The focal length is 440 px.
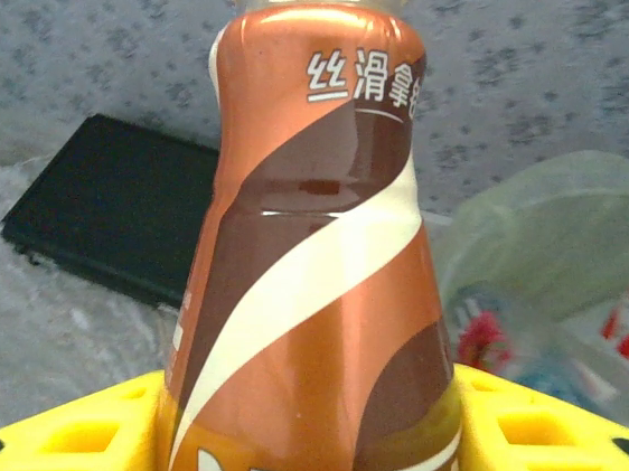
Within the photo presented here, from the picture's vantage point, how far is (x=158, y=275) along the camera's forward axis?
0.467m

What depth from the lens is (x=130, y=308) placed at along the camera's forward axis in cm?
51.4

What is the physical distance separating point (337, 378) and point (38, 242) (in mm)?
525

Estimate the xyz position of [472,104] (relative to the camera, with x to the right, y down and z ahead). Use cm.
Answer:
(16.1, -13.3, 44.5)

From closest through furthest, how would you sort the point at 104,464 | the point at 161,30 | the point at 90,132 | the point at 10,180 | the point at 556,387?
the point at 104,464 → the point at 556,387 → the point at 161,30 → the point at 90,132 → the point at 10,180

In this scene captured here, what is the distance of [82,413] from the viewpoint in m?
0.072

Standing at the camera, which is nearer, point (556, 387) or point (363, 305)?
point (363, 305)

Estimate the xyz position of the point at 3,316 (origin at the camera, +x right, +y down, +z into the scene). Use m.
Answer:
(-0.369, 0.096, 0.504)

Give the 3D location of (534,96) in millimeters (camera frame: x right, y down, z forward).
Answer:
(210, -133, 419)

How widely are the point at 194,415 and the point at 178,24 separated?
0.482 meters

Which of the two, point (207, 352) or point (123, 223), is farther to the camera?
point (123, 223)

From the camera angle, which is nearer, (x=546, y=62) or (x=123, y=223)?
(x=546, y=62)

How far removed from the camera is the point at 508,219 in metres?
0.258

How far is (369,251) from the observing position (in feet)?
0.218

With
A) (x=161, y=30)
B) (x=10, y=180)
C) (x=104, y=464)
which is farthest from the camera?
(x=10, y=180)

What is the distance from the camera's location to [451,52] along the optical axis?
0.401m

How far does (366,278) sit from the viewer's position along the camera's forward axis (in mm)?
65

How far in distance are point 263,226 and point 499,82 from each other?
419 mm

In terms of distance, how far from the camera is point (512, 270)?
28.4 cm

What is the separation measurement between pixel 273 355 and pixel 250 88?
1.64 inches

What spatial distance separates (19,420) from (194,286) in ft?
1.684

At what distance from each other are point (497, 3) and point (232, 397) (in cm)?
39.5

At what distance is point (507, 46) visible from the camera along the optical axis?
0.382 m
